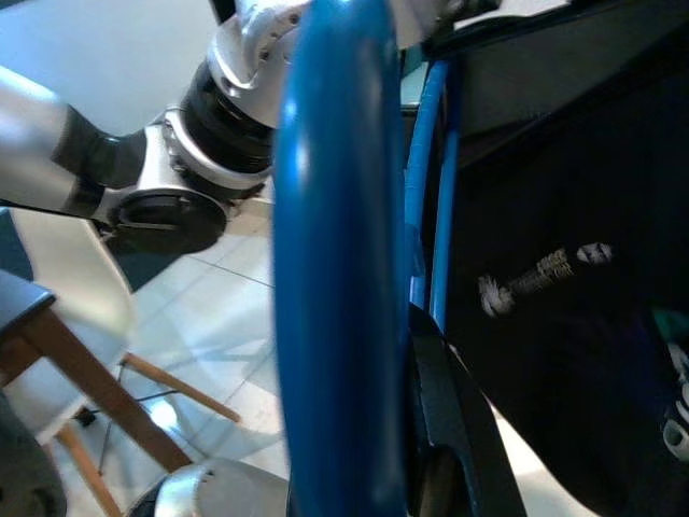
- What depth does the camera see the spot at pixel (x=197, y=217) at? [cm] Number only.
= 27.4
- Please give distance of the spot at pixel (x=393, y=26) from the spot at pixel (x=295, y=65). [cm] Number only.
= 1.9
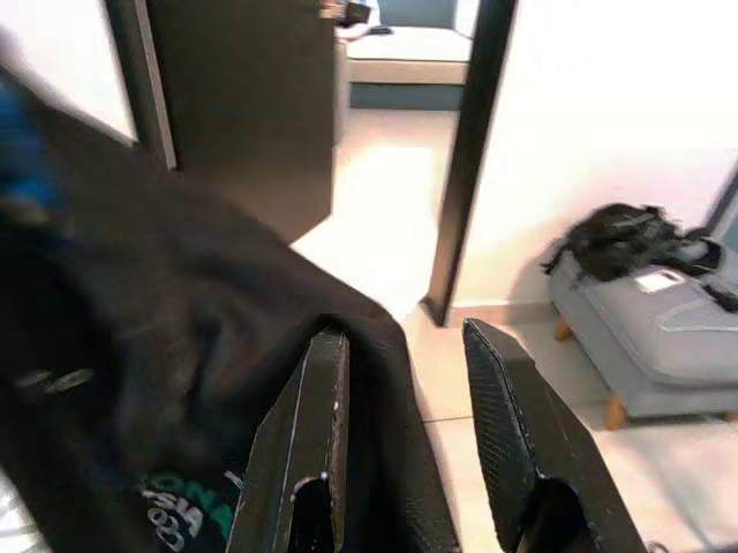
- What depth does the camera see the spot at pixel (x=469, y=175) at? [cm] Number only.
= 111.9
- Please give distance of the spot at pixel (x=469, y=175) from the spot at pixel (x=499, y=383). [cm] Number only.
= 108.8
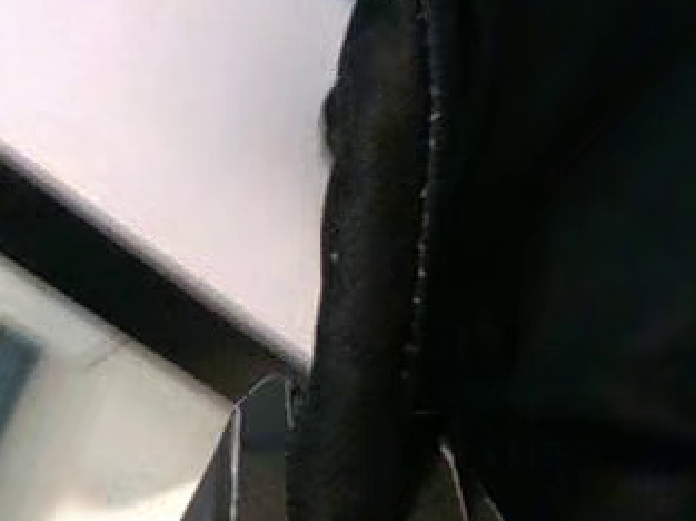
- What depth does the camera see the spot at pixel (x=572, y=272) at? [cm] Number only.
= 11.1
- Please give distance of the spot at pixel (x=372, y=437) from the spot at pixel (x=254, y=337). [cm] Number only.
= 103.5
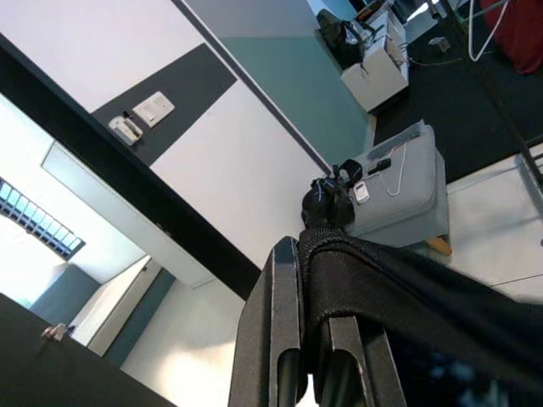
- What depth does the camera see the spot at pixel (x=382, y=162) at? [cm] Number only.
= 127.0
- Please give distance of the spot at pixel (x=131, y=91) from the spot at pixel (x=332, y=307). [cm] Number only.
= 110.5
